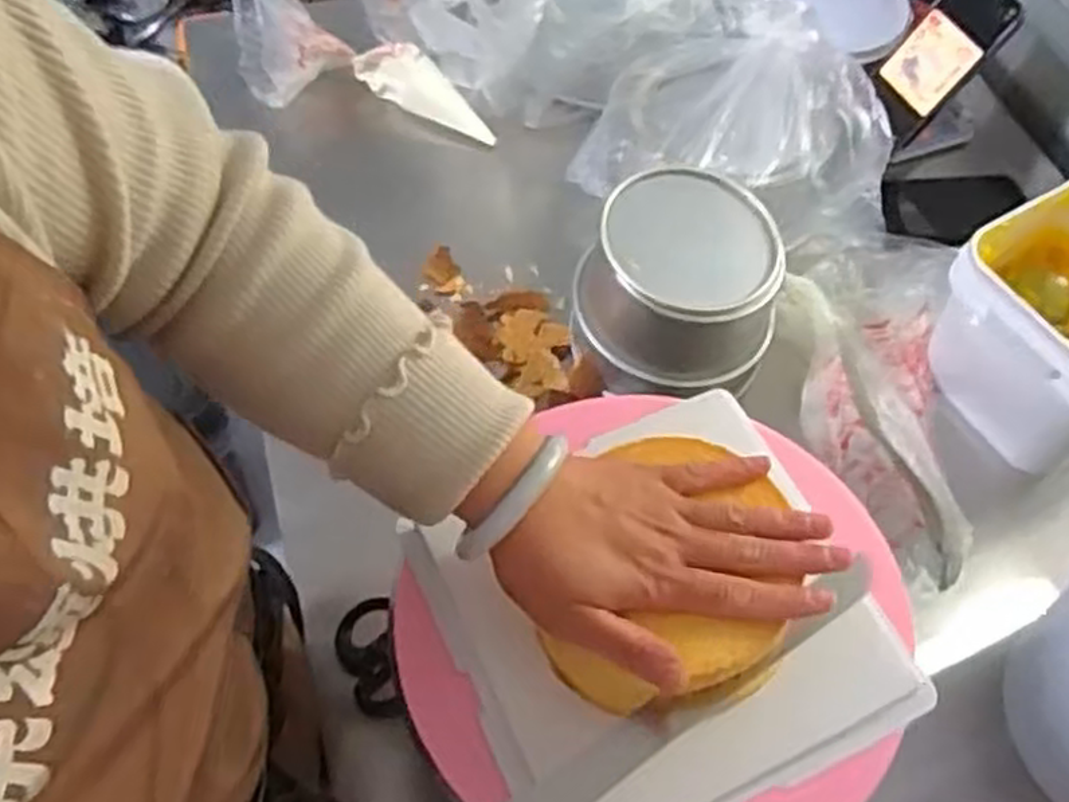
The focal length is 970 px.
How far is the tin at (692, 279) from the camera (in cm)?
74.4
